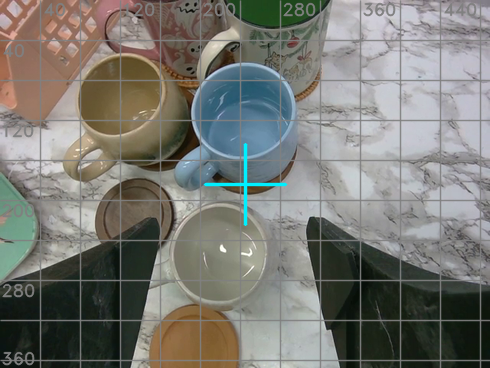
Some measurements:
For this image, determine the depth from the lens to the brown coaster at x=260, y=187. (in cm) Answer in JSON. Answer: {"answer_cm": 33.2}
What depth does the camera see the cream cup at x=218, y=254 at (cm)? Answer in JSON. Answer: {"answer_cm": 31.4}
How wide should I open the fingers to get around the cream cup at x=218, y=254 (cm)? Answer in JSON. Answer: {"answer_cm": 7.8}
